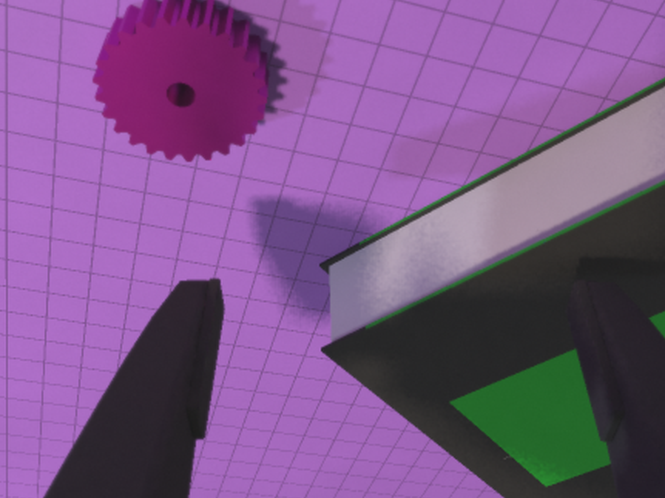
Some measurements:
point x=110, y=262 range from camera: 20 cm
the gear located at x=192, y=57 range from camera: 14 cm
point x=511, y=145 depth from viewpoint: 17 cm
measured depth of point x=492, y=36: 15 cm
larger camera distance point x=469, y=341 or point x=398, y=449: point x=398, y=449
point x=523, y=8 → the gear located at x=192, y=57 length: 7 cm
